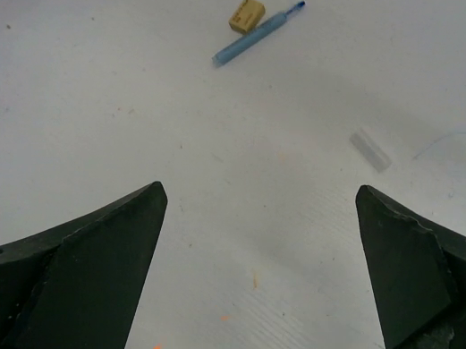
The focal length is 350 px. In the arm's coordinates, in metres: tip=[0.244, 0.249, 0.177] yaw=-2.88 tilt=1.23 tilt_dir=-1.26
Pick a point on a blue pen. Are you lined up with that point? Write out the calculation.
Blue pen: at (279, 19)
Going straight down, the gripper lands at: (296, 235)
Offset right in the image ≈ -0.010 m
Offset up in the image ≈ 0.201 m
Image right, in the arm's axes = (cos(yaw), sin(yaw)) = (cos(-2.88), sin(-2.88)) = (-0.966, -0.259)
Image up, in the arm's axes = (-sin(yaw), cos(yaw)) = (0.259, -0.966)
Move = offset right * image right + offset up * image up = -0.010 * (-0.966, -0.259) + 0.201 * (0.259, -0.966) = (0.062, -0.192) m
Target = tip + move = (0.244, 0.249) + (0.062, -0.192) = (0.306, 0.057) m
Distance to move = sqrt(0.062^2 + (-0.192)^2) = 0.202 m
Lined up (within 0.02 m)? 0.202 >= 0.02, so no
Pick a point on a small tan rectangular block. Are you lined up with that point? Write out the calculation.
Small tan rectangular block: at (249, 12)
Going straight down, the gripper lands at: (296, 235)
Offset right in the image ≈ -0.039 m
Offset up in the image ≈ 0.207 m
Image right, in the arm's axes = (cos(yaw), sin(yaw)) = (cos(-2.88), sin(-2.88)) = (-0.966, -0.259)
Image up, in the arm's axes = (-sin(yaw), cos(yaw)) = (0.259, -0.966)
Move = offset right * image right + offset up * image up = -0.039 * (-0.966, -0.259) + 0.207 * (0.259, -0.966) = (0.091, -0.190) m
Target = tip + move = (0.244, 0.249) + (0.091, -0.190) = (0.335, 0.059) m
Distance to move = sqrt(0.091^2 + (-0.190)^2) = 0.211 m
Lined up (within 0.02 m)? 0.211 >= 0.02, so no
